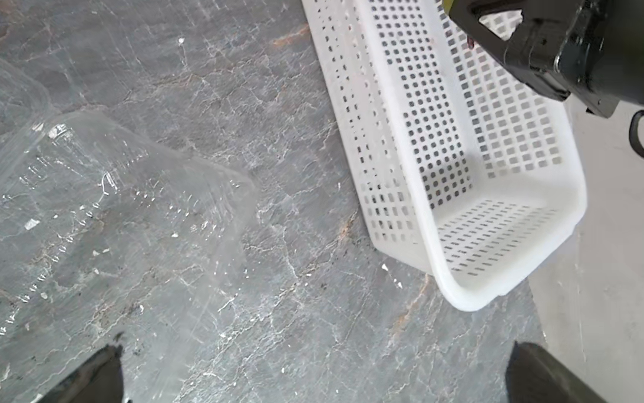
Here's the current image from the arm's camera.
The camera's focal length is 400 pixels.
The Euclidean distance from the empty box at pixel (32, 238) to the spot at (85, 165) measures 4.7 cm.
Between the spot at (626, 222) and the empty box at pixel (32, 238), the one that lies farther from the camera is the spot at (626, 222).
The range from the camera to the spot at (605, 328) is 54.2 cm.
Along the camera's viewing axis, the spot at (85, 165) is 24.5 cm out.
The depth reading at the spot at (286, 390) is 31.2 cm.
